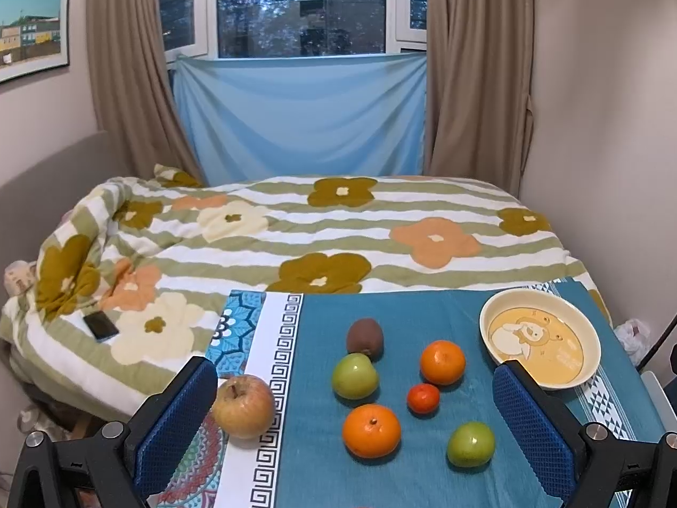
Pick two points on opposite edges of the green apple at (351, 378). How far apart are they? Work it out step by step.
Actual span ~ 5.2 cm
Opposite edges: (333, 388), (373, 366)
Span in the image = sqrt((373 - 333)**2 + (388 - 366)**2) = 46 px
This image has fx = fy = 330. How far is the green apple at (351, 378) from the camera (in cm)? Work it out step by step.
Distance = focal length * actual span / span in the image = 330 * 5.2 / 46 = 37.3 cm
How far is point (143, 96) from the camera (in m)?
1.232
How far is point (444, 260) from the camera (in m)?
0.939
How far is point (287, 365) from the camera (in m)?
0.415
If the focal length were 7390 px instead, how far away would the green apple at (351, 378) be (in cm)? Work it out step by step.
Distance = focal length * actual span / span in the image = 7390 * 5.2 / 46 = 835.4 cm
